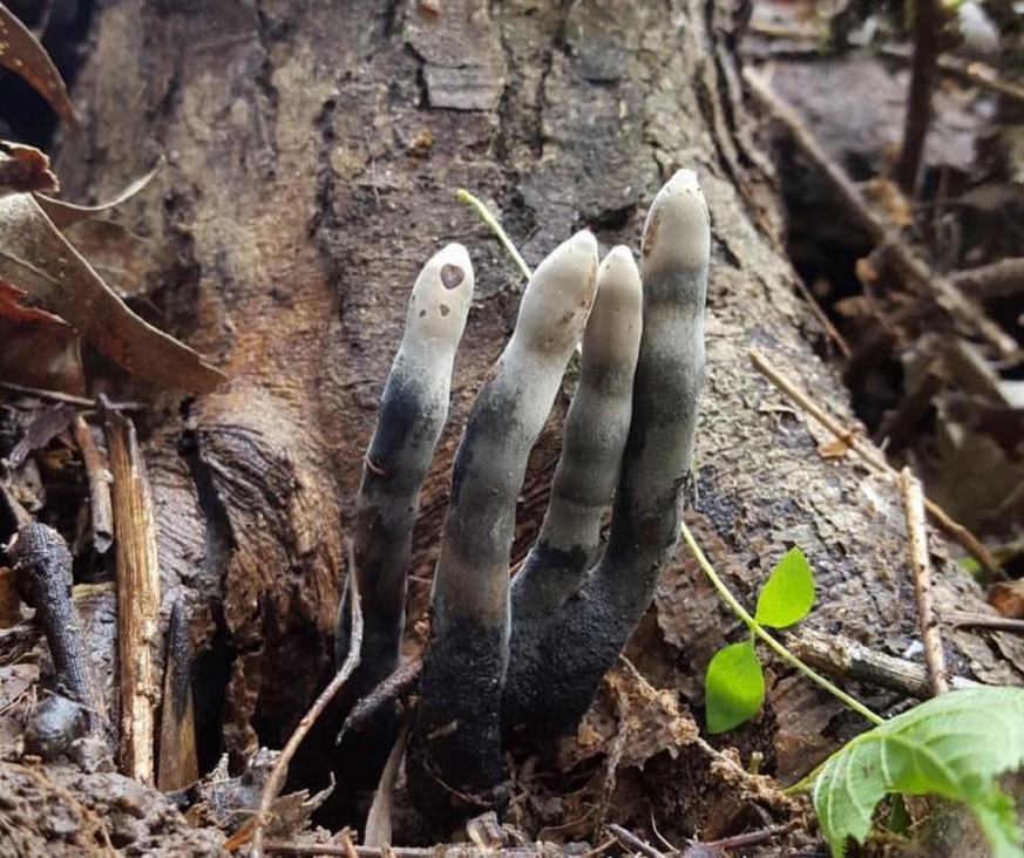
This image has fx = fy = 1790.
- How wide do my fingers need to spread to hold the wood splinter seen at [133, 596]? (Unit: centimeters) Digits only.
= 0.5
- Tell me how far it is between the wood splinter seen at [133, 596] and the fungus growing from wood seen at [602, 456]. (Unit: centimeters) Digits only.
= 6.9
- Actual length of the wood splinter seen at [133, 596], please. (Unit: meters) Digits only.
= 0.050
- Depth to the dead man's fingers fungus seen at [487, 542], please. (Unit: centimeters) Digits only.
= 22.1
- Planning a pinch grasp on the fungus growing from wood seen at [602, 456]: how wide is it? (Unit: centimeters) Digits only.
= 4.0
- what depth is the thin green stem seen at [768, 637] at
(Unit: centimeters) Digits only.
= 23.7
